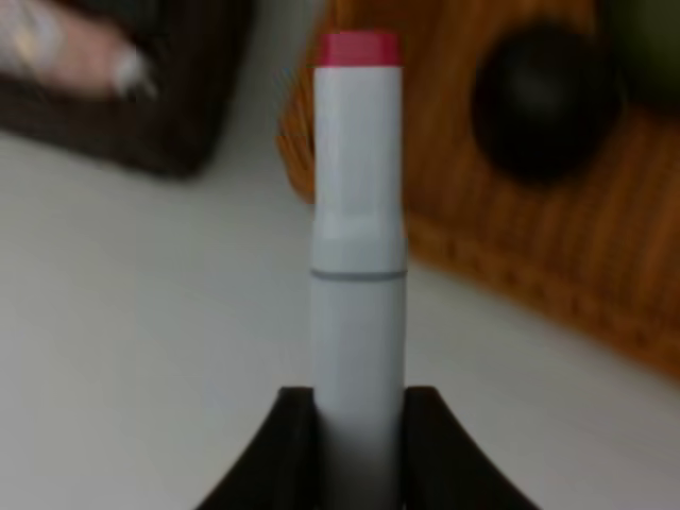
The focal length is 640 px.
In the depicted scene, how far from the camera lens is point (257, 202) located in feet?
1.148

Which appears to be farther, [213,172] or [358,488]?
[213,172]

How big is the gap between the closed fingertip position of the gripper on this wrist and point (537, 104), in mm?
208

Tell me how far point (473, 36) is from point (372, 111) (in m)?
0.293

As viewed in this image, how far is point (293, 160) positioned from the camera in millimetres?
283

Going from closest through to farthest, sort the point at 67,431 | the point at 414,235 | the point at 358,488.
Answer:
the point at 358,488 → the point at 414,235 → the point at 67,431

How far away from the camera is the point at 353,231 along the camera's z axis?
98 millimetres

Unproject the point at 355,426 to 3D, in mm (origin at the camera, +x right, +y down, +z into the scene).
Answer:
(3, 27, 102)

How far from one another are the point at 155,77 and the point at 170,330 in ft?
0.423

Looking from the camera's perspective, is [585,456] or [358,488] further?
[585,456]

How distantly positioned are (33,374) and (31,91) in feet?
0.480

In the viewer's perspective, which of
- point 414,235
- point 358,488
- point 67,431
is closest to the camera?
point 358,488

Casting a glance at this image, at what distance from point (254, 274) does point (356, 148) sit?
0.817ft

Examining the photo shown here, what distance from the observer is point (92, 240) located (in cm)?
35.3

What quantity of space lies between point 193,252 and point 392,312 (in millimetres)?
260

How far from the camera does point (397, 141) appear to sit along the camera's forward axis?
3.89 inches

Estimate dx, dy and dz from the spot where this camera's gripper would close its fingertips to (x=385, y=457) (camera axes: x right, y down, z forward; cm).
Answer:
(0.3, 0.1, -1.6)

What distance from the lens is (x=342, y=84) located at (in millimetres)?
96

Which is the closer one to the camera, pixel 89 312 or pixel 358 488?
pixel 358 488

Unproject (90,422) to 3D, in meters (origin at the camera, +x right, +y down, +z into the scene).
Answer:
(-0.125, 0.082, 0.326)

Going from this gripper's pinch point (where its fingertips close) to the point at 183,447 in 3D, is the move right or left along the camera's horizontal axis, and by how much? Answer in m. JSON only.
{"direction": "left", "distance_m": 0.081}

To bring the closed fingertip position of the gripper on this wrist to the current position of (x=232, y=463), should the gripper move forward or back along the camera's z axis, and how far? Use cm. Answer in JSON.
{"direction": "back", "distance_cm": 3.0}

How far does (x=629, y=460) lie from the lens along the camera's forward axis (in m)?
0.302

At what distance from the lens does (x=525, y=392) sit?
314 millimetres

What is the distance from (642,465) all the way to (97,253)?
0.294 metres

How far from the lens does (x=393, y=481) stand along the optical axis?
0.344 ft

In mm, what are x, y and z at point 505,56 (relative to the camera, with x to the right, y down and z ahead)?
(74, -90, 287)
